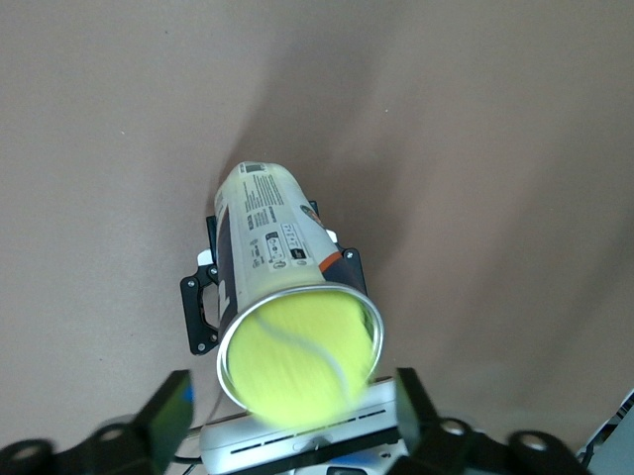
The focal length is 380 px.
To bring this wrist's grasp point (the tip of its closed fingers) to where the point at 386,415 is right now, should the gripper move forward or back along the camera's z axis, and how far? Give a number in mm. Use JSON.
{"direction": "forward", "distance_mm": 78}

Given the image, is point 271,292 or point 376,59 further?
point 376,59

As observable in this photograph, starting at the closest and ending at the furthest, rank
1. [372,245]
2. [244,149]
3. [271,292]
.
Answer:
[271,292]
[244,149]
[372,245]

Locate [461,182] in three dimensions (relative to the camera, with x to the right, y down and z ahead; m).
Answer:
(0.147, -0.059, 0.395)

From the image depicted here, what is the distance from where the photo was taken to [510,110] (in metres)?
0.371

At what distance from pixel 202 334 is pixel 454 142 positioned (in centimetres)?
28.9

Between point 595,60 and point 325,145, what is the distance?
0.906 ft

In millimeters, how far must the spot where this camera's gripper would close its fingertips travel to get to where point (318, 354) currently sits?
18

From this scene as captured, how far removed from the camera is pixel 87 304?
356mm

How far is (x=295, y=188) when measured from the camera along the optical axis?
27.5 centimetres

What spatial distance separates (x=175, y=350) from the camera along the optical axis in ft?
1.327

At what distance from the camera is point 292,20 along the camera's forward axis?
29.4 cm

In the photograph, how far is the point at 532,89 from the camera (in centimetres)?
36.5

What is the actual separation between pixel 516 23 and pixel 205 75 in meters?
0.272

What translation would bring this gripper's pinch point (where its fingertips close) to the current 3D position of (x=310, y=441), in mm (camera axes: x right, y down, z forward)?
(6, 65, 70)

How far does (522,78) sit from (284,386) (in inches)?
14.13

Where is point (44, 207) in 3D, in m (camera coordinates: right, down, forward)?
(-0.226, -0.026, 0.311)

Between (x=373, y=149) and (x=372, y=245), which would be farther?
(x=372, y=245)

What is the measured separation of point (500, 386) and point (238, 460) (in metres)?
0.469

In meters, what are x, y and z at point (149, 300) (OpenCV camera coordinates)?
(-0.165, 0.059, 0.370)

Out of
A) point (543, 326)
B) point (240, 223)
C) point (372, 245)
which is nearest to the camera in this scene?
point (240, 223)

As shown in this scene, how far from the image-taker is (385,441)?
0.247 m

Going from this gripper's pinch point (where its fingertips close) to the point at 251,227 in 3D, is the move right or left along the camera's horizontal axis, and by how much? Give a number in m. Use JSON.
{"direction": "left", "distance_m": 0.026}

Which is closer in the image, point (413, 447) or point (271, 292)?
point (413, 447)

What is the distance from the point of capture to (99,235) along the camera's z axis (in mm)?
331

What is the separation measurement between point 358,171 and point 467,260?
181 millimetres

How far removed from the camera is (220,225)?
24.9cm
